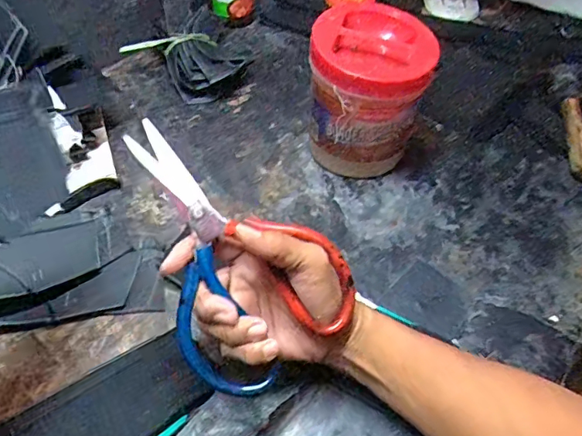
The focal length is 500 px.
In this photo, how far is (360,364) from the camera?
0.354 meters

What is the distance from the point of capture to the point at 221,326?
324 millimetres

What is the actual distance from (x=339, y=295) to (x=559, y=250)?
0.925 ft

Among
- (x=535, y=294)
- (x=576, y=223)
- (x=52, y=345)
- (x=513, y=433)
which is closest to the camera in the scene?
(x=513, y=433)

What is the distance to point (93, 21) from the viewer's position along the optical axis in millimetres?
671

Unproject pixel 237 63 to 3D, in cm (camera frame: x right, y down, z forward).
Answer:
(-6.4, -18.7, 60.4)

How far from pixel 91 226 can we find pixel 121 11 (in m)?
0.359

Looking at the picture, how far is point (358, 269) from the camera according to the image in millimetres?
470

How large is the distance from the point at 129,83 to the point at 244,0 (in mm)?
207

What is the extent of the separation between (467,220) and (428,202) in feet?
0.144

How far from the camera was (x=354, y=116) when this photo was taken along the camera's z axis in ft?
1.552

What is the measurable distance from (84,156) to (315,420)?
0.342 meters

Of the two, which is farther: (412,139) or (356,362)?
(412,139)

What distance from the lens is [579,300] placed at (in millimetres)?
457

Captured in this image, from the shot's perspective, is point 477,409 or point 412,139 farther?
point 412,139

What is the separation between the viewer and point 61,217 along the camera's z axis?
46.7 cm

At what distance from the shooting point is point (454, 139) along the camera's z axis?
0.581m

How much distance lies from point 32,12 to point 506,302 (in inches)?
19.94

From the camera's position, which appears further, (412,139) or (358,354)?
(412,139)

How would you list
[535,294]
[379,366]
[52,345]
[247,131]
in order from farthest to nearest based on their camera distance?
[247,131], [535,294], [52,345], [379,366]

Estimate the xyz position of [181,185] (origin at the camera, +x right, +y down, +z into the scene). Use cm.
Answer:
(-7.5, -2.2, 34.3)

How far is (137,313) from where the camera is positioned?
424 mm

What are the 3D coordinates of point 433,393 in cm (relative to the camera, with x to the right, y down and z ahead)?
(9.4, 11.7, 33.4)
